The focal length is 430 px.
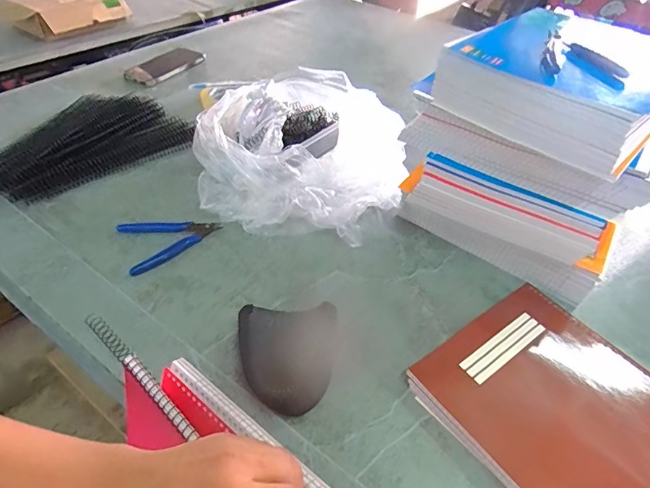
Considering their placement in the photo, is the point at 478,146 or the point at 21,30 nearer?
the point at 478,146

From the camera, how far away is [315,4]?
1361 mm

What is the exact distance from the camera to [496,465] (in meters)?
0.37

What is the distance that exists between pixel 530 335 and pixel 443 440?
5.94 inches

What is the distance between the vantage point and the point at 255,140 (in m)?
0.61

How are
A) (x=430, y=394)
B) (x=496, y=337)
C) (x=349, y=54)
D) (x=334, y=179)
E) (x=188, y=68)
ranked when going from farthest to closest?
1. (x=349, y=54)
2. (x=188, y=68)
3. (x=334, y=179)
4. (x=496, y=337)
5. (x=430, y=394)

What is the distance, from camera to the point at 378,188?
592mm

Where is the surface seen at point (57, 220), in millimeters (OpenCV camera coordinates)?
(-361, -32, 578)

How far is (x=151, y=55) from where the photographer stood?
0.94m

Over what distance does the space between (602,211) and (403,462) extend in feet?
1.06

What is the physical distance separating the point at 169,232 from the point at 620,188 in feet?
1.68

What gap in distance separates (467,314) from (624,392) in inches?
6.22

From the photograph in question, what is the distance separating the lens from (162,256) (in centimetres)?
52.3

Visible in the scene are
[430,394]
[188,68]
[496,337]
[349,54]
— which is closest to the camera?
[430,394]

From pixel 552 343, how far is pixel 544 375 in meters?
0.04

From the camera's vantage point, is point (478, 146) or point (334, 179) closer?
point (478, 146)

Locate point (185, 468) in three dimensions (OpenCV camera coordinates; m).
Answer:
(-0.080, 0.129, 0.246)

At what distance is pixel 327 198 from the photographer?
56.2 centimetres

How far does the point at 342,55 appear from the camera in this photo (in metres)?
1.09

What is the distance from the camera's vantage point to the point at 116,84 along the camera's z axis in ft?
2.97

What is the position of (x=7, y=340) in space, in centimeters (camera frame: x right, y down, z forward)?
(-111.8, 34.0, 151.0)

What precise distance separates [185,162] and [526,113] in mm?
493

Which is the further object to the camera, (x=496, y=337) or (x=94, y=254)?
(x=94, y=254)
